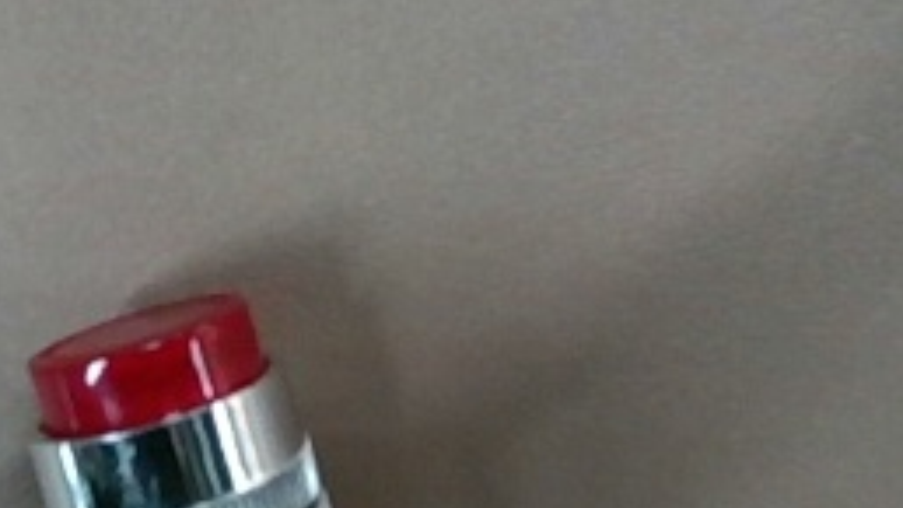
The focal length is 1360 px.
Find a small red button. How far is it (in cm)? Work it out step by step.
Position in the image: (148, 366)
Opposite edges: (39, 403), (254, 331)
Apparent span = sqrt((254 - 39)**2 + (403 - 331)**2) = 227 px
Actual span ~ 2.2 cm
Distance from the camera = focal length * actual span / apparent span = 1360 * 2.2 / 227 = 13.2 cm
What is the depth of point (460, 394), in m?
0.148
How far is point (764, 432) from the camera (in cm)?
14.6
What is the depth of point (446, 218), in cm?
14.6
